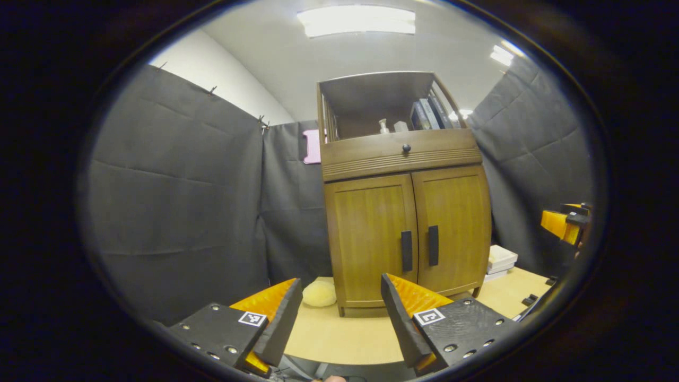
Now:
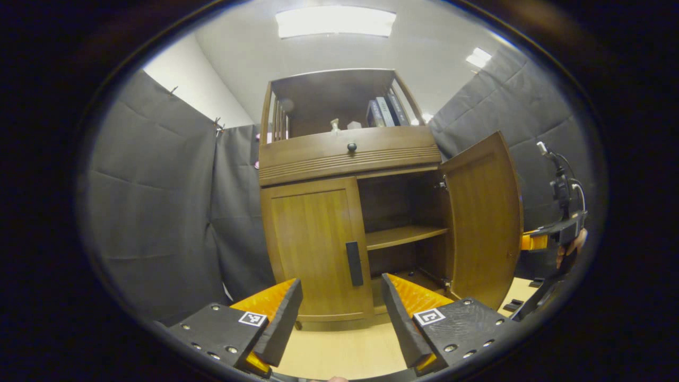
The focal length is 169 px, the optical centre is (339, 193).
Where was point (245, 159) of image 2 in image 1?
[294, 155]
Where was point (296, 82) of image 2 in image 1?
[342, 85]
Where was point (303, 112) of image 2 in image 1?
[350, 112]
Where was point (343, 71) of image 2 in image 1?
[383, 76]
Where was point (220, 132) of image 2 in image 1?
[266, 129]
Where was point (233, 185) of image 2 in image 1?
[282, 176]
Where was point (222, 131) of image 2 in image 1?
[267, 128]
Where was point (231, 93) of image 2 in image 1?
[272, 91]
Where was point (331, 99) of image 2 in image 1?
[373, 101]
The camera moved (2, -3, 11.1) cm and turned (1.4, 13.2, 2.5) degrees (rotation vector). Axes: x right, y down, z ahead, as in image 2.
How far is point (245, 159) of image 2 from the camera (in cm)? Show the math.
Same point in image 1: (294, 155)
Lens distortion: too large to triangulate
Depth ≈ 112.4 cm
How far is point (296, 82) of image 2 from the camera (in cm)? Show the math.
Same point in image 1: (342, 85)
Lens distortion: too large to triangulate
Depth ≈ 68.5 cm
